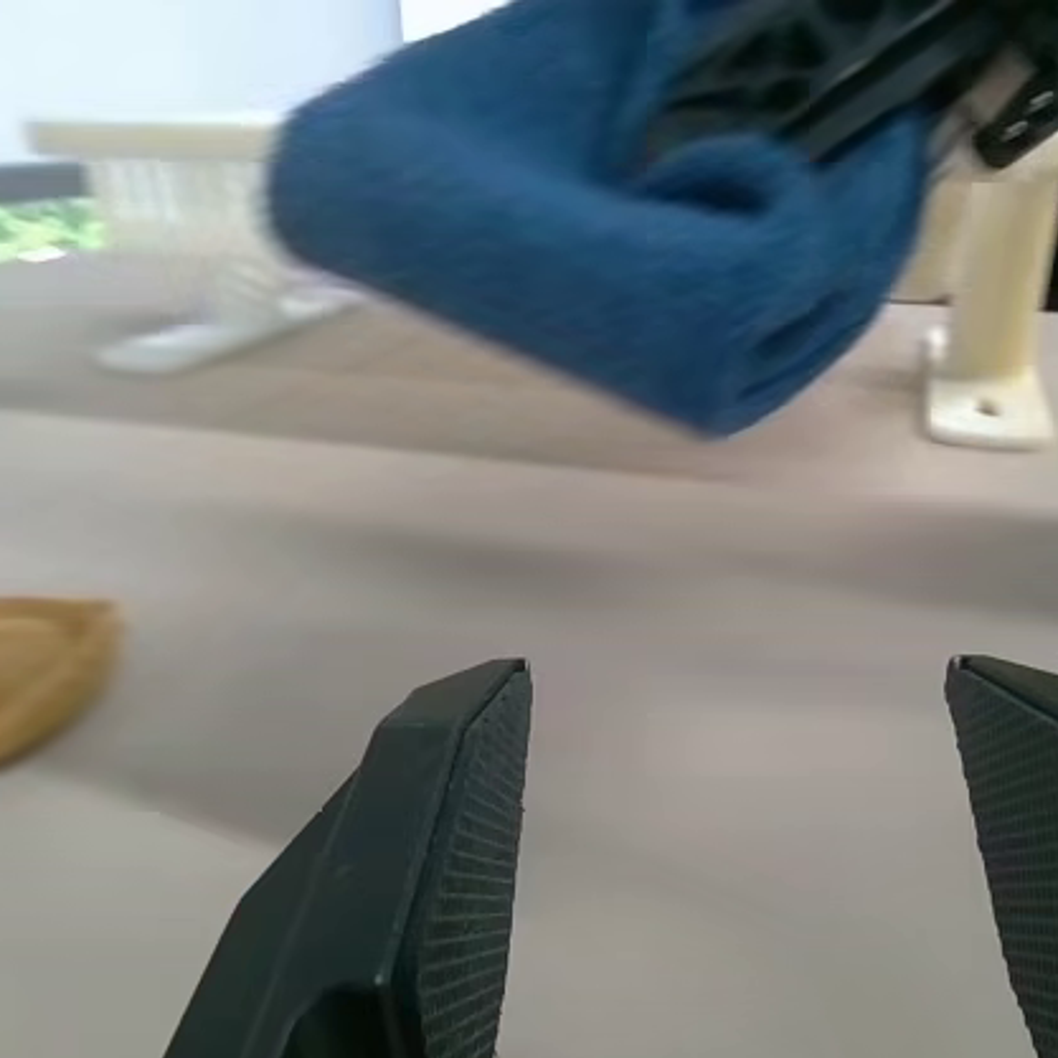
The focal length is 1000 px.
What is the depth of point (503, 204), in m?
0.134
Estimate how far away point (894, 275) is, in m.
0.155
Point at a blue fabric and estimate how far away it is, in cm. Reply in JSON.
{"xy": [463, 178], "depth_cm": 13.5}
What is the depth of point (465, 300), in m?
0.140
